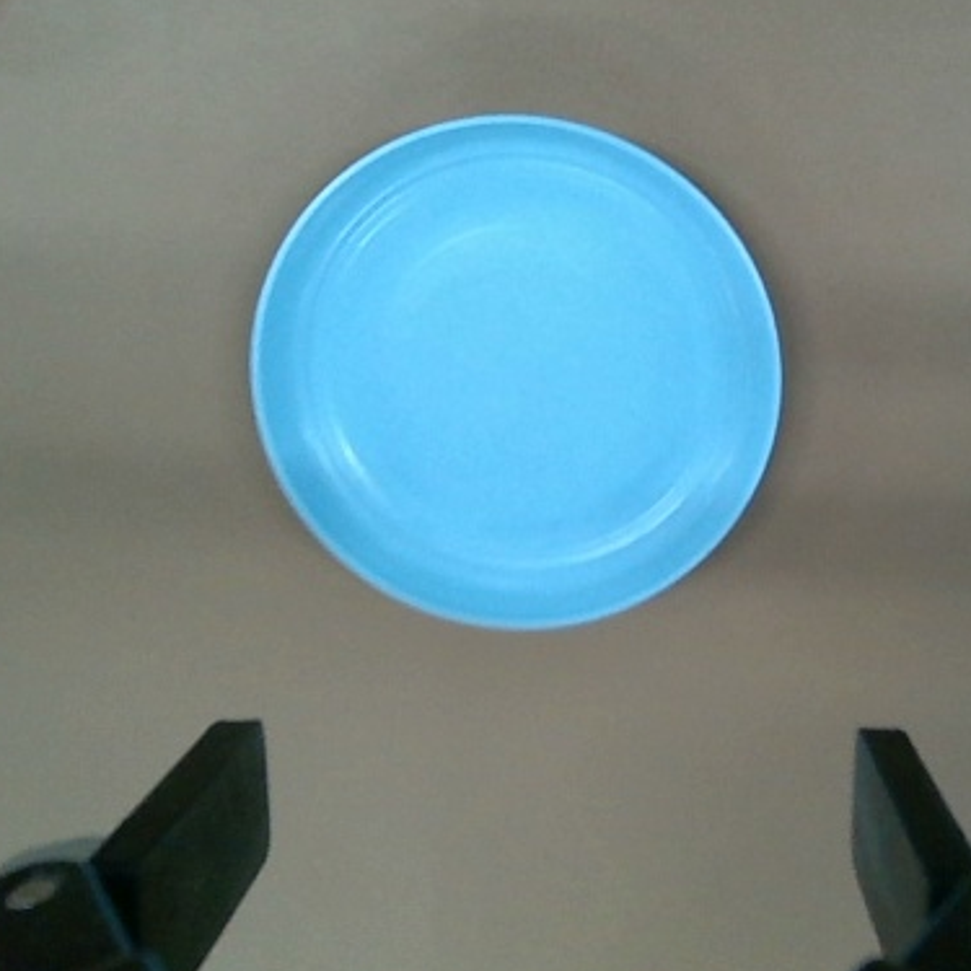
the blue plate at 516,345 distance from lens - 39 centimeters
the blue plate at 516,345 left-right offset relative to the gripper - left 3 centimeters
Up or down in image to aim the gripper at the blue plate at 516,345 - up
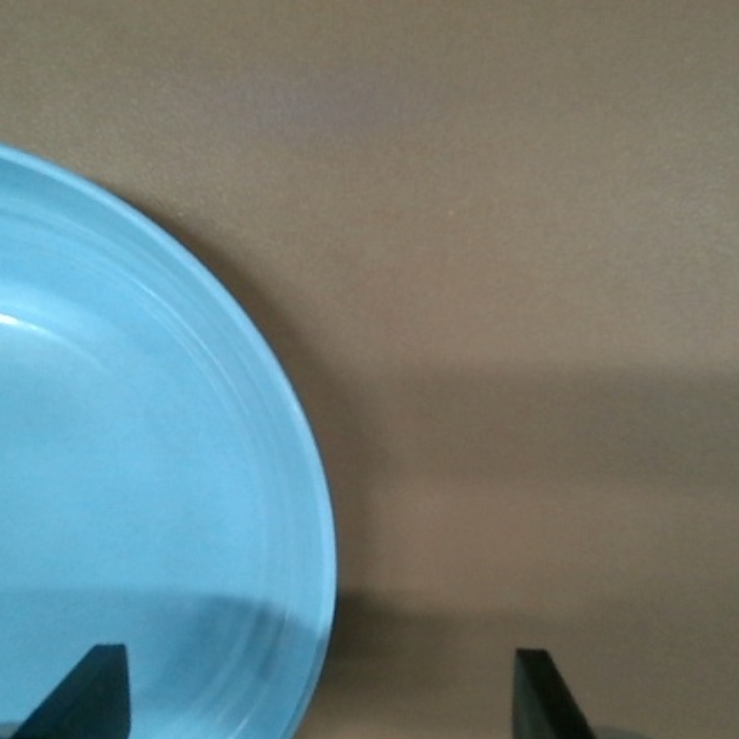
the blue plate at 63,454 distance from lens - 17 centimeters
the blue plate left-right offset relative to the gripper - left 7 centimeters
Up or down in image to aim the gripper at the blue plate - up
